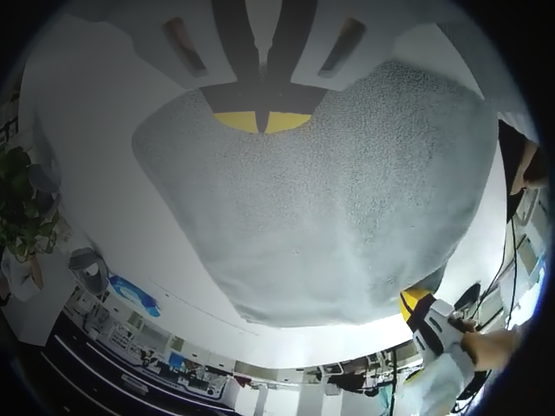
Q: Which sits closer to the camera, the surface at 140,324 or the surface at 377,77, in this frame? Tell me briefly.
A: The surface at 377,77 is nearer.
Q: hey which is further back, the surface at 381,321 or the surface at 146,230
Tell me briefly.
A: My answer is the surface at 381,321.
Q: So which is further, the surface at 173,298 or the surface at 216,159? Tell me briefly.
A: The surface at 173,298 is the more distant one.
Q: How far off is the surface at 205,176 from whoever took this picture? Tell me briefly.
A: 140 millimeters from the camera.
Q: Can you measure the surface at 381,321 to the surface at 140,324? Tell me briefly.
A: Close to 2675 millimeters.
